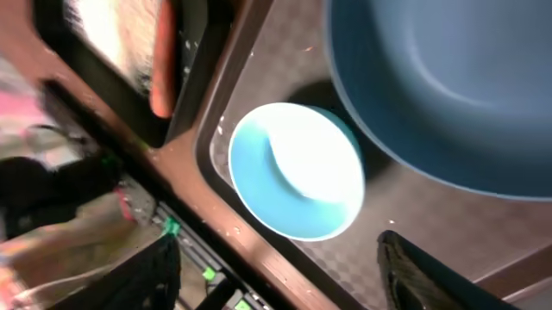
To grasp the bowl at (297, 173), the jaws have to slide right.
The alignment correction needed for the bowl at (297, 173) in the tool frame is 2.3 centimetres to the right and 6.1 centimetres down.
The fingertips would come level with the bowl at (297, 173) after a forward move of 17.1 centimetres.
